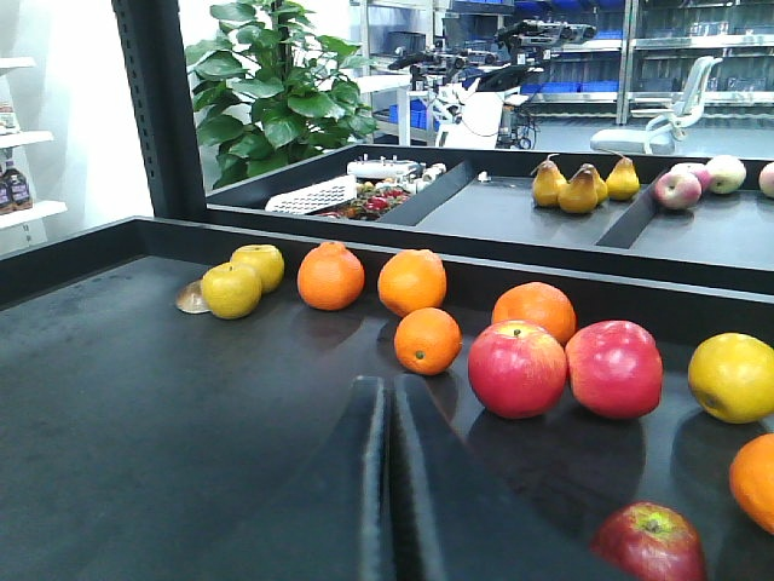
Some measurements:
To line the gripper up with the dark apple near (x=646, y=539) in its own frame, it must move 195 millimetres down.
The left/right gap between the gripper fingers and the dark apple near (x=646, y=539) measures 151 millimetres right.
